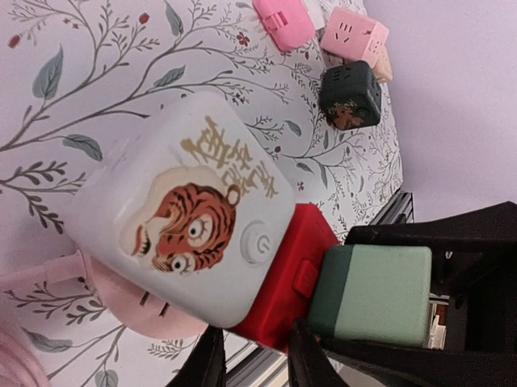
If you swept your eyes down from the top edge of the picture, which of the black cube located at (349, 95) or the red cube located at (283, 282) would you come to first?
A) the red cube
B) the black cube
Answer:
B
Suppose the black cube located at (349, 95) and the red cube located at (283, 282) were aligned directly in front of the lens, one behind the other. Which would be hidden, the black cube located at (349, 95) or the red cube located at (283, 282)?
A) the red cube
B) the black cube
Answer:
B
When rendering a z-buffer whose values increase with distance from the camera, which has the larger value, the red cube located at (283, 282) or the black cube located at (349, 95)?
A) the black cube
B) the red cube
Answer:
A
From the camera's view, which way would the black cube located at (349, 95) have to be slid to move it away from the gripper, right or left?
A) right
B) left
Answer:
A
